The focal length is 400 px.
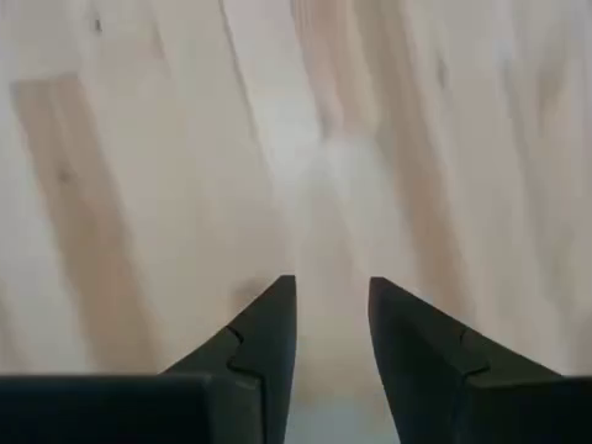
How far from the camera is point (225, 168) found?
262mm

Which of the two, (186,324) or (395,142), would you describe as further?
(395,142)

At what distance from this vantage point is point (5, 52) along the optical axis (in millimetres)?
238

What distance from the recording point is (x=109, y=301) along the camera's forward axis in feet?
0.825

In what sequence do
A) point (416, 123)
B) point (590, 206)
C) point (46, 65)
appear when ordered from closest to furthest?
point (46, 65)
point (416, 123)
point (590, 206)

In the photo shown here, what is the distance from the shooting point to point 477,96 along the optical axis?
0.292 meters

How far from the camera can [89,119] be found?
0.247 m

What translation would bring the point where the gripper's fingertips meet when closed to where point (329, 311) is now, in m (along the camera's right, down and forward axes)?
(0.012, 0.042, 0.168)

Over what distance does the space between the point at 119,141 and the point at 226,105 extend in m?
0.070

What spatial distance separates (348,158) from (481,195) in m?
0.104

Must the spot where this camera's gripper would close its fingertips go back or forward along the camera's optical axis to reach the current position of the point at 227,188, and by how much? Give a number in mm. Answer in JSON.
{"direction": "forward", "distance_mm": 153}

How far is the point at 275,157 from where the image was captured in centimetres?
26.7

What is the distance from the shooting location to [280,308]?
0.086 m

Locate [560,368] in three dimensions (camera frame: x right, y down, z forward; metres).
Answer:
(0.205, 0.113, 0.310)

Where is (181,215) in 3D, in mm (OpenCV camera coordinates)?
(-72, -4, 258)

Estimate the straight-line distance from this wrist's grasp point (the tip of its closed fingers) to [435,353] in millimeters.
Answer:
44

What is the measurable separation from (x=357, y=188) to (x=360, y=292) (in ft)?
0.237

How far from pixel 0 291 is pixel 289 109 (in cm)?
20.9

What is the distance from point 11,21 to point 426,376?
291mm

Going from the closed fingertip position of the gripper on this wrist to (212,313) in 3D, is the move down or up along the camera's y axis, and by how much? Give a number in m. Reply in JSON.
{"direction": "down", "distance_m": 0.040}

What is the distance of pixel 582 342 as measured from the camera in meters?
0.313

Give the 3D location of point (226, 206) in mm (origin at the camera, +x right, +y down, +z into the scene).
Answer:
(-45, -10, 263)

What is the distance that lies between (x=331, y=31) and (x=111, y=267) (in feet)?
0.684

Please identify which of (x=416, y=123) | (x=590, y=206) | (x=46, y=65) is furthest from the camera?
(x=590, y=206)

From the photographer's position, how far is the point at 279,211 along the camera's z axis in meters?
0.269

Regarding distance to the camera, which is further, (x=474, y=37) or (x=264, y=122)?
(x=474, y=37)

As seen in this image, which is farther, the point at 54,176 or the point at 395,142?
the point at 395,142
